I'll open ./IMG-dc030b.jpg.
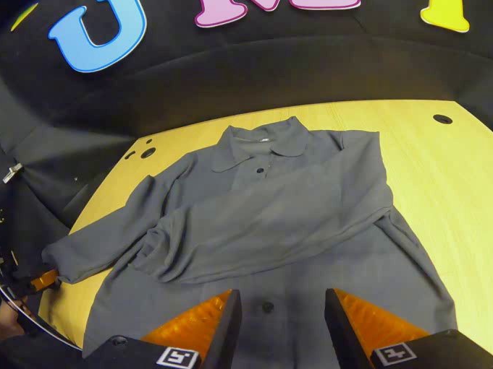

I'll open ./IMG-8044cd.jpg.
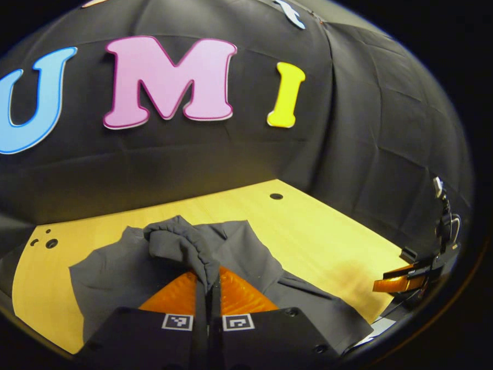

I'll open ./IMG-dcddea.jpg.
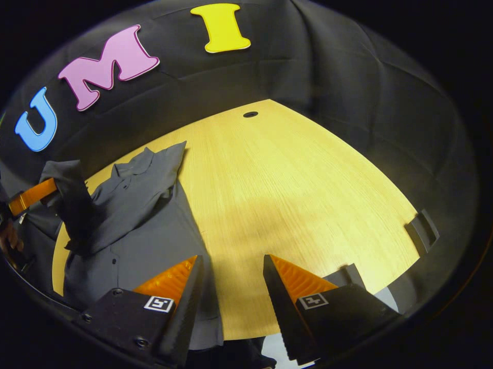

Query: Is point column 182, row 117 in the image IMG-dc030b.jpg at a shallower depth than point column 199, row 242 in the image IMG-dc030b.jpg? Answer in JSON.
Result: {"estimate": false}
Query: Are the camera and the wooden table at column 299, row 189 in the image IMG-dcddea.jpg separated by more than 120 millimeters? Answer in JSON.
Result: {"estimate": true}
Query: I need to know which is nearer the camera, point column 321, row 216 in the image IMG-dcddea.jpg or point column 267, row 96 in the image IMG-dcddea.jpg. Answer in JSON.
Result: {"estimate": "point column 321, row 216 in the image IMG-dcddea.jpg"}
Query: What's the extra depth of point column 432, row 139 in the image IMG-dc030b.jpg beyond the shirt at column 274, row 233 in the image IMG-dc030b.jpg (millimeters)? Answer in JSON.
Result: {"estimate_mm": 65}
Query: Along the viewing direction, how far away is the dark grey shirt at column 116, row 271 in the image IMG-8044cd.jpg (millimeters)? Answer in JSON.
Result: {"estimate_mm": 248}
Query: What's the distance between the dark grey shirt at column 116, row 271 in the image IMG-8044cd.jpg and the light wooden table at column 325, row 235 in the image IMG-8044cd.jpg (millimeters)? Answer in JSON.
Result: {"estimate_mm": 533}
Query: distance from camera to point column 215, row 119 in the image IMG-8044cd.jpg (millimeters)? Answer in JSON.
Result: {"estimate_mm": 478}
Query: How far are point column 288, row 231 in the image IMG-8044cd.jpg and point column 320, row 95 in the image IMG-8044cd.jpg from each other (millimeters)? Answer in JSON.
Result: {"estimate_mm": 645}
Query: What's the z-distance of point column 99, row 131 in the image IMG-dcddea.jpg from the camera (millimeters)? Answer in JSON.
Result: {"estimate_mm": 420}
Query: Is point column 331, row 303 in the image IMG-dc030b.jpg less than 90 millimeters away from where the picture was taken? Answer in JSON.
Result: {"estimate": false}
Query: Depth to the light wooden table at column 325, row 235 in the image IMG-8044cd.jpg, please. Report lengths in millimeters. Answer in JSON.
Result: {"estimate_mm": 449}
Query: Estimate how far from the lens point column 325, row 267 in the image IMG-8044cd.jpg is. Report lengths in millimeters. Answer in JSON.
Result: {"estimate_mm": 341}
